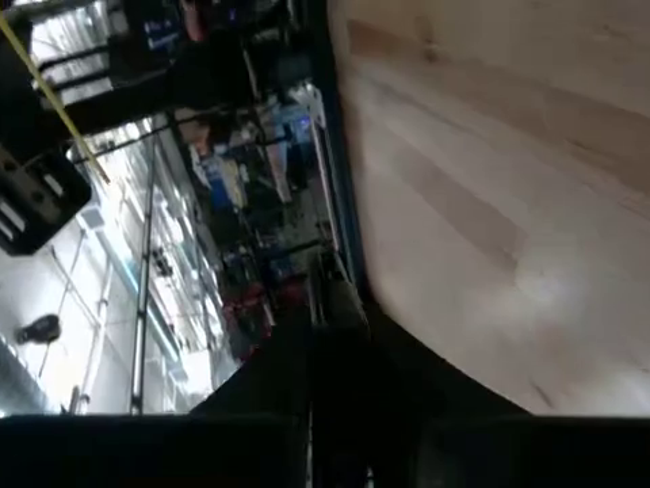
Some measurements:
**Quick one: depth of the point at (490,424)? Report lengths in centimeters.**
Approx. 4.2 cm.

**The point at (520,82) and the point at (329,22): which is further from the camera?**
The point at (329,22).

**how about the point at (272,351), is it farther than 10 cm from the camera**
No.

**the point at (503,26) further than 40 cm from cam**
No.

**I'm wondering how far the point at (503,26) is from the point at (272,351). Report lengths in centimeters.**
Approx. 22.1 cm.

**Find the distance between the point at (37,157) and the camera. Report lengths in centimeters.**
Approx. 22.2 cm.

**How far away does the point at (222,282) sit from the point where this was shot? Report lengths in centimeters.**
Approx. 500.7 cm.

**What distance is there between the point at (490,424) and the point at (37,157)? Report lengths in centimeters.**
Approx. 25.4 cm.

